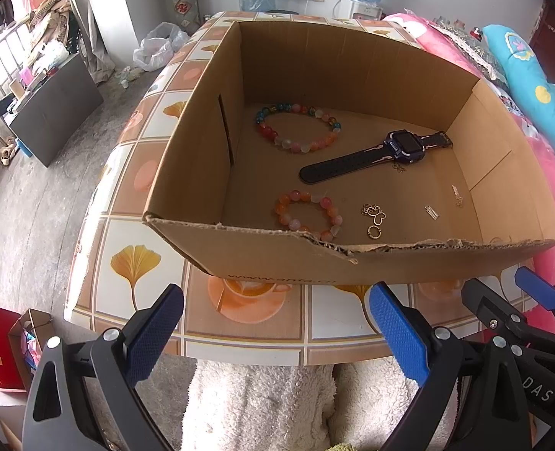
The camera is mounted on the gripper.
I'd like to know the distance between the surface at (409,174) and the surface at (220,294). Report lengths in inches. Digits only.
9.0
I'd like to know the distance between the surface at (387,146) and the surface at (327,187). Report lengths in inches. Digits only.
3.7
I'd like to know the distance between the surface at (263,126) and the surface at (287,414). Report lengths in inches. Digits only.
11.0
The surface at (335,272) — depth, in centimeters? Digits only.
13.0
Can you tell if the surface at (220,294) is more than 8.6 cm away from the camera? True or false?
true
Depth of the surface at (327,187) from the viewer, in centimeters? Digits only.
21.8
